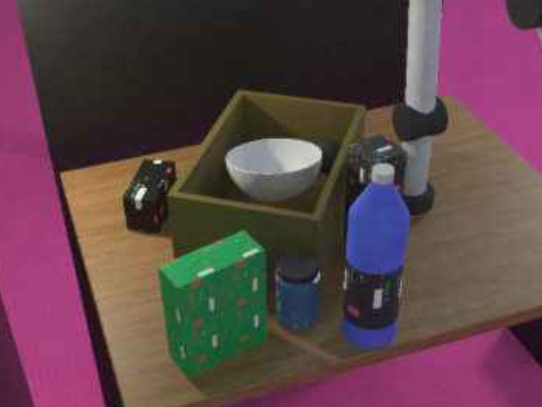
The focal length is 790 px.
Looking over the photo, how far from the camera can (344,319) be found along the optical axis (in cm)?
127.0

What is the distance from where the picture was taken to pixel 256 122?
5.331 ft

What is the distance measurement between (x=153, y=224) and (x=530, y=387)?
1.420m

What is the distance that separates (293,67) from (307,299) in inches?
30.18

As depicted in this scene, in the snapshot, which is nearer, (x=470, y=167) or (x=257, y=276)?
(x=257, y=276)

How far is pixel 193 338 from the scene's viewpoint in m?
1.172

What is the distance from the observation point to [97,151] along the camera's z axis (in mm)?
1797

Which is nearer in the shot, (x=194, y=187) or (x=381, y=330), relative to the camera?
(x=381, y=330)

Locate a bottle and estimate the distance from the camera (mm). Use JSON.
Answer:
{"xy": [374, 261], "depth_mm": 1156}

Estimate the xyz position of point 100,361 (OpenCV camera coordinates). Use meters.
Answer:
(-0.472, 0.437, 2.161)

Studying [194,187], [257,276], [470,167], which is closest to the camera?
[257,276]

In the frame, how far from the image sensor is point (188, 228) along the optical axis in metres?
1.344

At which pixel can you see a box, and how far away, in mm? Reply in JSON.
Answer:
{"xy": [148, 196], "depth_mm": 1474}

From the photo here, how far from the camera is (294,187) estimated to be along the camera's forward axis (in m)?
1.401

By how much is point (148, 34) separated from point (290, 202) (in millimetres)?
489

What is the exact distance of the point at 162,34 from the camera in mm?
1698

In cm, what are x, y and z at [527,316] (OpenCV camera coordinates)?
(43.0, 19.0, 134.1)

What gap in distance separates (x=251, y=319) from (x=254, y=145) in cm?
41.6

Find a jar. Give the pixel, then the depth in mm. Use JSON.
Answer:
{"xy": [297, 292], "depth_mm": 1234}

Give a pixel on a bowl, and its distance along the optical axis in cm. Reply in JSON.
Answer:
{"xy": [274, 161], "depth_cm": 153.6}

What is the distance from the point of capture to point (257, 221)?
1.291 m
